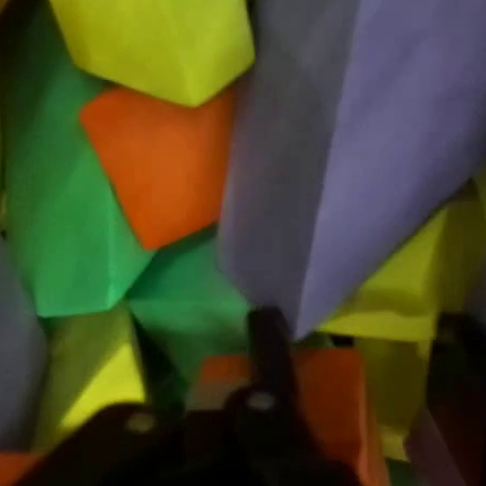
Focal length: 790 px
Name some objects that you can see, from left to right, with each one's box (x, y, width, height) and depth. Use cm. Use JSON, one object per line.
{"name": "orange foam block", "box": [80, 87, 156, 162], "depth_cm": 16.1}
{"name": "green foam block", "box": [128, 227, 121, 157], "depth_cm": 17.6}

